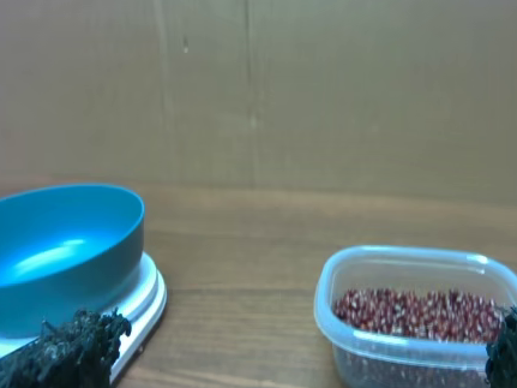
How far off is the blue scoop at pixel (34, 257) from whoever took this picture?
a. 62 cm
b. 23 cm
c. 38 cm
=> c
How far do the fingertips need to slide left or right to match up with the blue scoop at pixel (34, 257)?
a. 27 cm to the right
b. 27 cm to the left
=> b
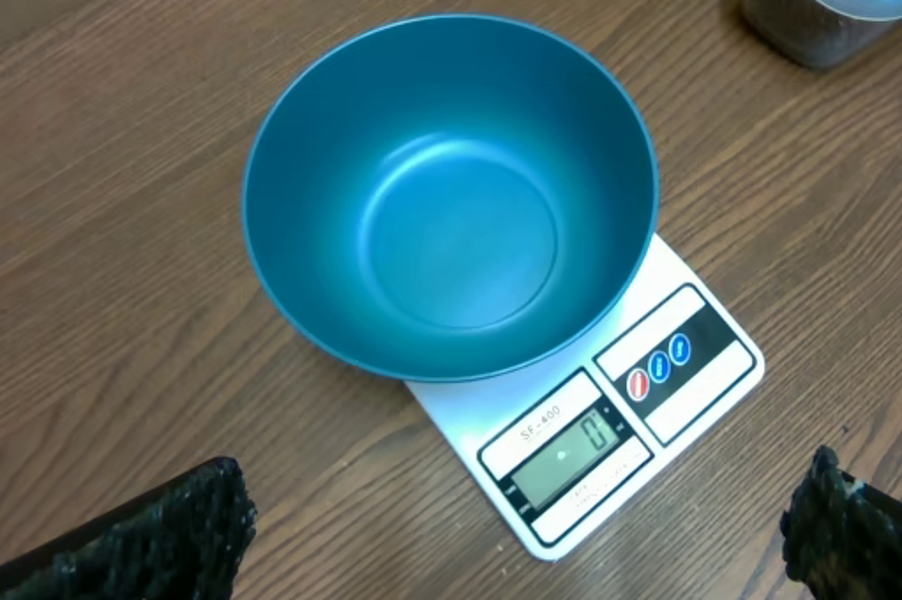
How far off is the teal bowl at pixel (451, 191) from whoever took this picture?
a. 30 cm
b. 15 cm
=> a
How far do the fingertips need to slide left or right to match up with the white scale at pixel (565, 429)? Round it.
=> 2 cm to the right.
